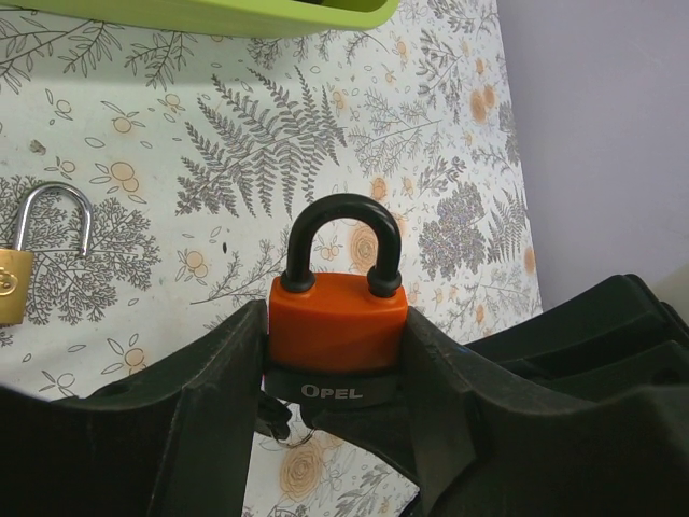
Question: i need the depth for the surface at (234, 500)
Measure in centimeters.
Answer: 9.7 cm

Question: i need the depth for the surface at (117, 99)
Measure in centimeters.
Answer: 21.5 cm

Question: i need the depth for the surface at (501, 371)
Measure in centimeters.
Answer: 8.9 cm

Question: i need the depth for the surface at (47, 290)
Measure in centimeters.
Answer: 19.1 cm

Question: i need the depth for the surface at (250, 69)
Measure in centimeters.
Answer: 27.5 cm

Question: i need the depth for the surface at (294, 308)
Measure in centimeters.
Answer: 12.2 cm

